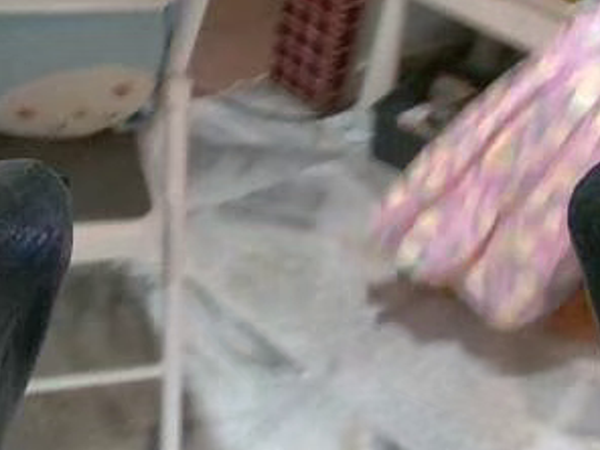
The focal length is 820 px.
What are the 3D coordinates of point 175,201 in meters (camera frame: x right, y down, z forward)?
(-0.120, -0.023, 0.784)

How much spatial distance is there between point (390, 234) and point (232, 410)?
0.375 m

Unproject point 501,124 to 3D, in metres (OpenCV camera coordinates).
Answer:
(0.279, -0.141, 1.151)

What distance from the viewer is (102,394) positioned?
3.394 ft

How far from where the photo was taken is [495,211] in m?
1.153

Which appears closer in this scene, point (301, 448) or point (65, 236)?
point (65, 236)

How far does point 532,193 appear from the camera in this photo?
1.120m

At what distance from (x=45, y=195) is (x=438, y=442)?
1.030 metres

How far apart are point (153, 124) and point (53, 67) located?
138 mm

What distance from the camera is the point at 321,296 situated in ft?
4.064

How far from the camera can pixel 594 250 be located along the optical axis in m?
0.099

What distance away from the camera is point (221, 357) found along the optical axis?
1.117 metres

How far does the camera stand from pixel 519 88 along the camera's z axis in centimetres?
114.5

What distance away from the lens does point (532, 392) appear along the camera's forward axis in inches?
45.57

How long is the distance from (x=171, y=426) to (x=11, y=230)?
0.849 m

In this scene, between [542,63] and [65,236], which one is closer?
[65,236]

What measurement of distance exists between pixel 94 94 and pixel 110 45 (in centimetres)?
7.5

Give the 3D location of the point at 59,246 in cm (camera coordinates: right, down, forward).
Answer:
(-2.9, 0.2, 9.7)

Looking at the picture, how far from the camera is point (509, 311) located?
1.163 metres

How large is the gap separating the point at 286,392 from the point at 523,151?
1.478 feet
